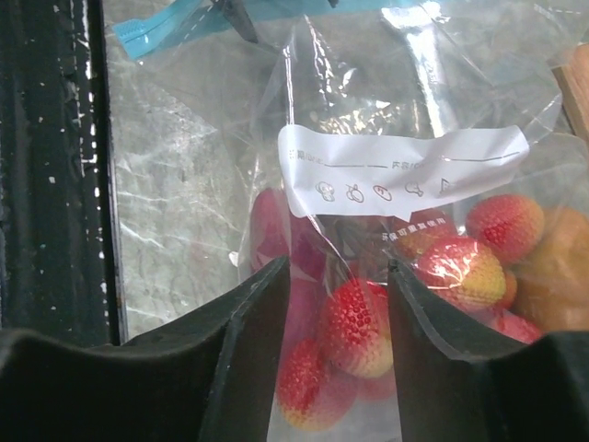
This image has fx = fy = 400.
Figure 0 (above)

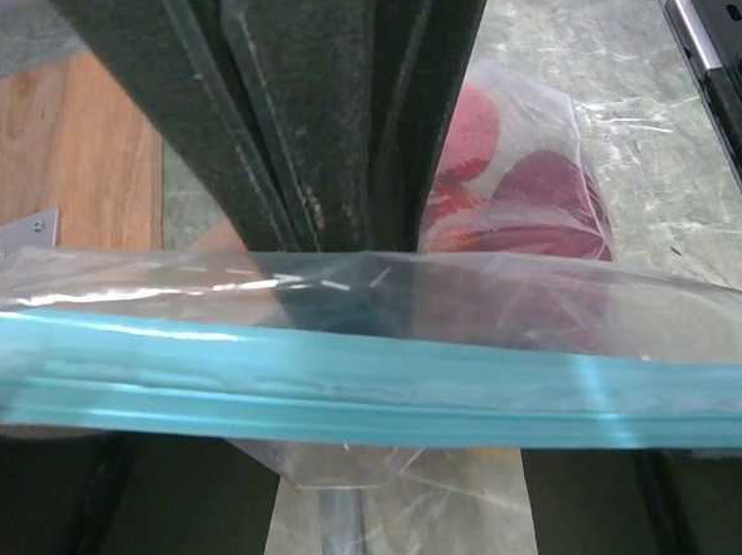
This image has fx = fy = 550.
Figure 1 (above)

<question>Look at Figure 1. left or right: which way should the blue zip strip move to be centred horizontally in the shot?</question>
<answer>right</answer>
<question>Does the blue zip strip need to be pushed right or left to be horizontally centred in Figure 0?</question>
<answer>right</answer>
